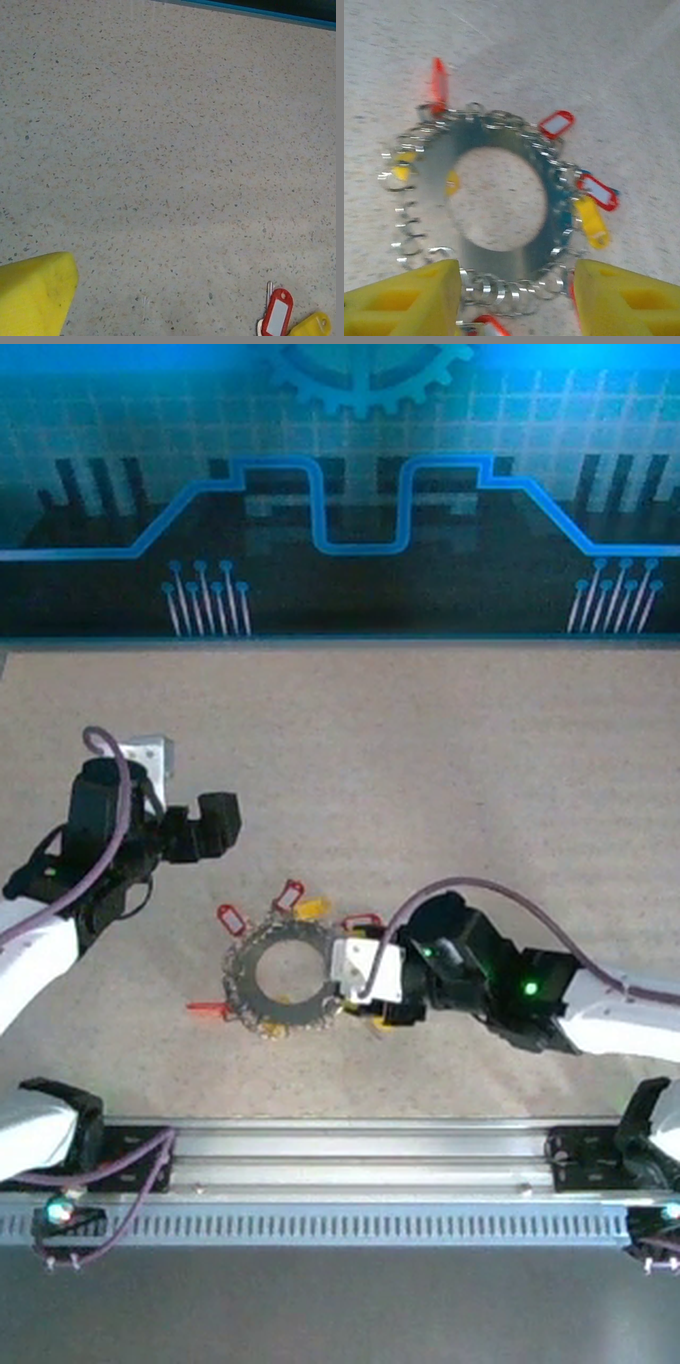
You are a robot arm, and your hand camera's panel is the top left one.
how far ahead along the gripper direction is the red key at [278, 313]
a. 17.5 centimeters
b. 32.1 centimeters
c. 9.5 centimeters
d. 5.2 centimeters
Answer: c. 9.5 centimeters
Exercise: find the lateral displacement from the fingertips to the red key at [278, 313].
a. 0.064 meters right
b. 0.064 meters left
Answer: a. 0.064 meters right
